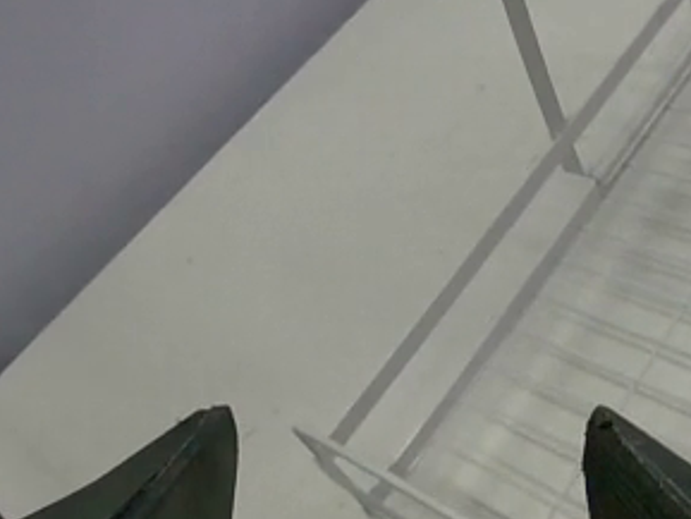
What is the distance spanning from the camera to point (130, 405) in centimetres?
69.0

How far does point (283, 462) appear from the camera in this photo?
0.592 meters

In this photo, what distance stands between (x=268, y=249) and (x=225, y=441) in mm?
594

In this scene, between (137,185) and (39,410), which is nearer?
(39,410)

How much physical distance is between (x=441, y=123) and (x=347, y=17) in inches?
10.18

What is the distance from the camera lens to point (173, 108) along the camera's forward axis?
2.819 ft

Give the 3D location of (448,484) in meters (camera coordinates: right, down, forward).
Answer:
(0.059, 0.128, 0.529)

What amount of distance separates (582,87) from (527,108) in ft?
0.143

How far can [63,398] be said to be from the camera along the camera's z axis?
0.728 metres

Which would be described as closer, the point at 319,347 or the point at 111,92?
the point at 319,347

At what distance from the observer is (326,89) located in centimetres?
84.2

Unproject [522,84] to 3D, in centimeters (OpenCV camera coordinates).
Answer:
(13.8, -13.5, 73.1)

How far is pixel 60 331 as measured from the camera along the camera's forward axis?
783mm

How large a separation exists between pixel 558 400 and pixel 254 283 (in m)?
0.272

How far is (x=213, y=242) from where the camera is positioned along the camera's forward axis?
77.2cm

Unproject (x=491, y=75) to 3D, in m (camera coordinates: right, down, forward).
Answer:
(0.118, -0.147, 0.756)

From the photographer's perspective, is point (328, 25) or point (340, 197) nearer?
point (340, 197)

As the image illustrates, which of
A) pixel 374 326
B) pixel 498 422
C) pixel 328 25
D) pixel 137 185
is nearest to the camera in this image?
pixel 498 422

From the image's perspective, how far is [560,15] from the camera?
76.9 centimetres

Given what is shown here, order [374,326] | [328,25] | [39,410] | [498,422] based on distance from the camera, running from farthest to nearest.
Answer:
[328,25], [39,410], [374,326], [498,422]

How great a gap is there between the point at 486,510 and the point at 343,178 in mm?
326

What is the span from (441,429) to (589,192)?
0.598 feet

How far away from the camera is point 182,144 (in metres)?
0.876
